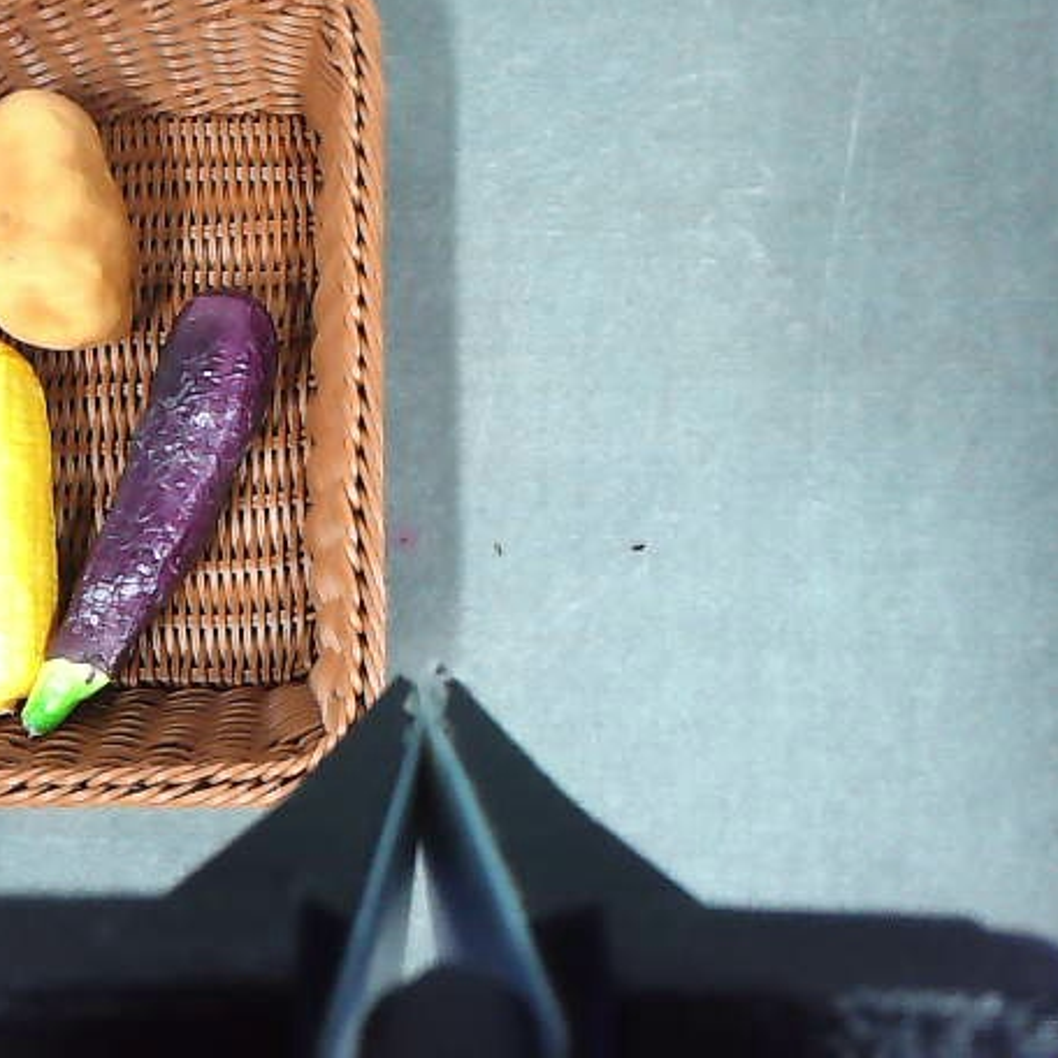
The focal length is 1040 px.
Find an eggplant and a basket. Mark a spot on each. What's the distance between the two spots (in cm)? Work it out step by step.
Eggplant: at (219, 356), depth ≈ 36.1 cm
Basket: at (223, 70), depth ≈ 39.7 cm
Difference in the image plane ≈ 11.3 cm
Depth difference = 39.7 − 36.1 = 3.6 cm
Distance = √(difference in the image plane² + depth difference²) = √(11.3² + 3.6²) = 11.9 cm
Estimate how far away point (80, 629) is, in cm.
36.1
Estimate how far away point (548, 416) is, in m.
0.41
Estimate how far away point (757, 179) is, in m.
0.41
